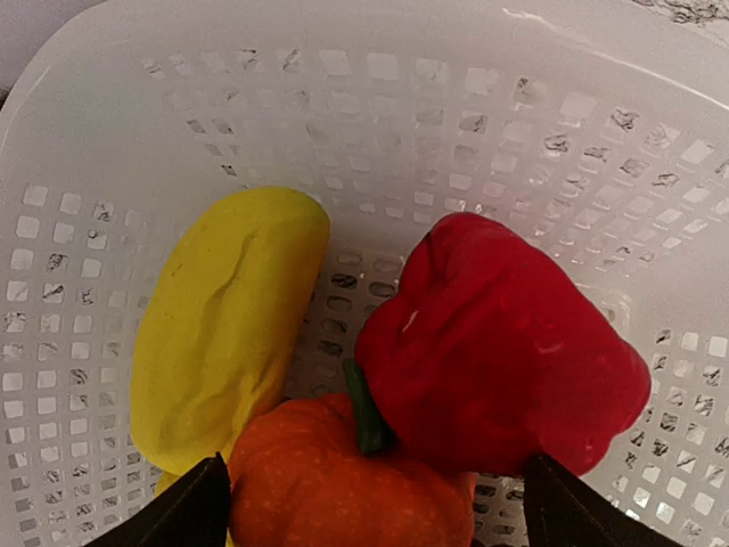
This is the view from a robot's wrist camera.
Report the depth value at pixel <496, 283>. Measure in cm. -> 8.4
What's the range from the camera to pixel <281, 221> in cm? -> 11.9
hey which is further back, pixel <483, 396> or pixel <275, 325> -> pixel <275, 325>
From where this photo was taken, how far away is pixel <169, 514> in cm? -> 6.3
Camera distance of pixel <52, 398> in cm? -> 10.3
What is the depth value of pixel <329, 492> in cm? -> 8.5
